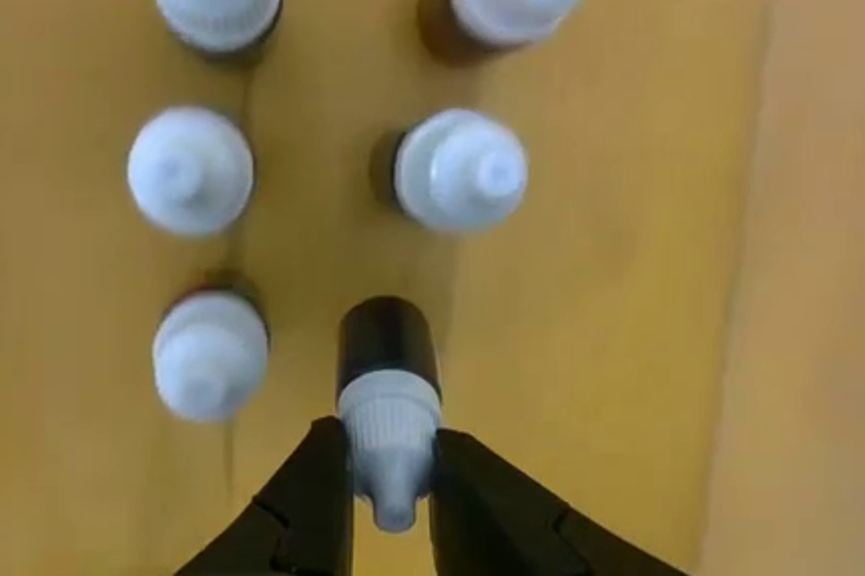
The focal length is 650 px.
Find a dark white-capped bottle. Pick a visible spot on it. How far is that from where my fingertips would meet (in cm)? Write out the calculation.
Where the fingertips would meet: pixel (398, 453), depth ≈ 11.0 cm
Dark white-capped bottle: pixel (386, 354), depth ≈ 11.2 cm
Ahead = object depth - fingertip depth = 11.2 - 11.0 = 0.2 cm
Right of the fingertips ≈ -0.2 cm
Down from the fingertips ≈ -1.7 cm
Total distance = sqrt(ahead^2 + right^2 + down^2) = sqrt(0.2^2 + (-0.2)^2 + (-1.7)^2) = 1.7 cm
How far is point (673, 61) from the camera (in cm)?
12.8
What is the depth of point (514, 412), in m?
0.145
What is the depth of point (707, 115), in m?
0.131
